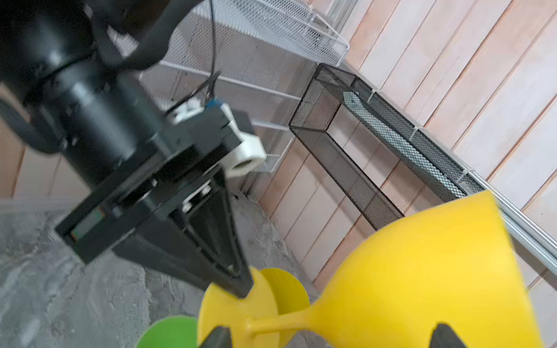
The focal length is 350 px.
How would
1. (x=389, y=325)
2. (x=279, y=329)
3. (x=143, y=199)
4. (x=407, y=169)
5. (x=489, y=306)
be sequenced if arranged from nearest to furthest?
(x=489, y=306)
(x=389, y=325)
(x=143, y=199)
(x=279, y=329)
(x=407, y=169)

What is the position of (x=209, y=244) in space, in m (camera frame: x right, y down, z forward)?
(-0.043, 0.042, 0.244)

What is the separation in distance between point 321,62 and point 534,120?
0.355 meters

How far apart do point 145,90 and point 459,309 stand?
19.9 centimetres

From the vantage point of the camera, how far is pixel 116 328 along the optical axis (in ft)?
1.741

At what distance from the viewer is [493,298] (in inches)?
4.93

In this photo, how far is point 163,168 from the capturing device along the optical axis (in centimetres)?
20.8

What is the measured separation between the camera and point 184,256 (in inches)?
8.32

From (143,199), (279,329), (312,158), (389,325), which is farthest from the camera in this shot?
(312,158)

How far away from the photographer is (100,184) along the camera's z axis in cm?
20.2

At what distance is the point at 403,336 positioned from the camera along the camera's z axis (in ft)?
0.484

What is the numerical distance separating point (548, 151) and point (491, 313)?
1.599ft

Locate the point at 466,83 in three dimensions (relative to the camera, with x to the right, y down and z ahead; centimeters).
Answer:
(32.7, -14.8, 56.1)

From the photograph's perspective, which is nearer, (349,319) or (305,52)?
(349,319)

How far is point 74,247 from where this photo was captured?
0.222 meters

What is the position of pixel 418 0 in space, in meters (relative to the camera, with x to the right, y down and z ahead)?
(0.268, -0.312, 0.620)

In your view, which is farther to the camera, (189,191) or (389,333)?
(189,191)

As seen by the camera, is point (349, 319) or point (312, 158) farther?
point (312, 158)

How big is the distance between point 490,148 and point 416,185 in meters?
0.144

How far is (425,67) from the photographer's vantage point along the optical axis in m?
0.614

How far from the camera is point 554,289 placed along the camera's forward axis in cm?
47.3

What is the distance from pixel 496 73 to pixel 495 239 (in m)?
0.516
